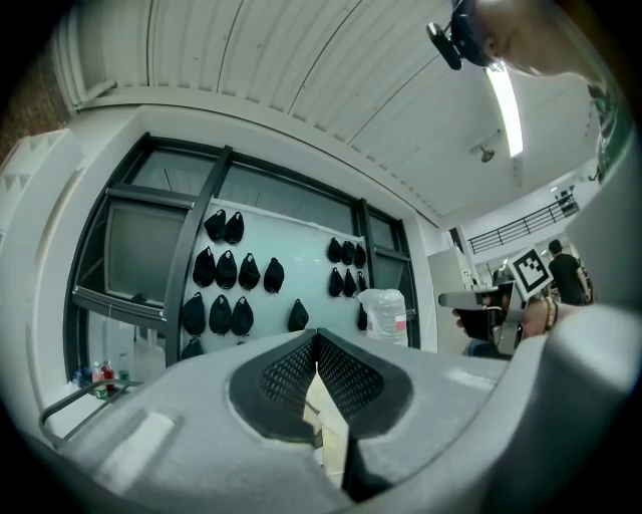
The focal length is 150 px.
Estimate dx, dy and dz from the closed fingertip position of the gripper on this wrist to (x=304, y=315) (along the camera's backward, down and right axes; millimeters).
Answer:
(-960, 418, -95)

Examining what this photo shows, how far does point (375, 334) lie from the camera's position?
2.822 ft

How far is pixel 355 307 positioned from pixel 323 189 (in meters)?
1.39

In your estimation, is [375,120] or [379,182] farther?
[379,182]

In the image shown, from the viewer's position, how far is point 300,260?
131.5 cm

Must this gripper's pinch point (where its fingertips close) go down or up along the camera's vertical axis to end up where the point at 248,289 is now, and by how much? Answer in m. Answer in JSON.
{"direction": "down", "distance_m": 0.220}

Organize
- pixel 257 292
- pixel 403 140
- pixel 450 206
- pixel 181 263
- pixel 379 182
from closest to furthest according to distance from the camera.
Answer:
pixel 181 263 < pixel 257 292 < pixel 403 140 < pixel 379 182 < pixel 450 206

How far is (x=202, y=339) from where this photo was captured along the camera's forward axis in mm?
769

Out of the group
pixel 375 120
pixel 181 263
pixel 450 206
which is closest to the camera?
pixel 181 263

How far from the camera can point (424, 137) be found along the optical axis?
49.79 inches

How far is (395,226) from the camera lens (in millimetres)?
2435

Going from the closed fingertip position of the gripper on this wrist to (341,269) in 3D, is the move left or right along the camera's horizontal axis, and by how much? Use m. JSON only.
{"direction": "right", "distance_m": 0.247}

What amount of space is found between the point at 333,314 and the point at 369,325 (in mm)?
438

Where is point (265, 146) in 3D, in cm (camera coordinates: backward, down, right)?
(-122.9, -100.8, -48.2)

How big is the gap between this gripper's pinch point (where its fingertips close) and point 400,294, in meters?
1.03

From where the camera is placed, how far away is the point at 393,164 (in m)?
1.71

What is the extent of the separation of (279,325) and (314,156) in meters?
1.56

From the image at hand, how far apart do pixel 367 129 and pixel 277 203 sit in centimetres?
125.2

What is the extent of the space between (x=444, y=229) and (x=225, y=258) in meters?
3.98

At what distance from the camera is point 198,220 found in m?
0.88

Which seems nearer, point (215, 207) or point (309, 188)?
point (215, 207)

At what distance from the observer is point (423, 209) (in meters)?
2.37

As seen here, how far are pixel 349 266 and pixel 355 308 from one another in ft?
1.44

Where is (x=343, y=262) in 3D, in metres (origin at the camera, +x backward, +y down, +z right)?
(-1.542, 0.107, 0.282)

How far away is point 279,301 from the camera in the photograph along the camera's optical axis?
1.12 meters

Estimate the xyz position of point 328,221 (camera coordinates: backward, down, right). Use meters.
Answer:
(-1.749, -0.362, 0.144)

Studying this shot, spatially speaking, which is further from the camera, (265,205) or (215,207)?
(265,205)
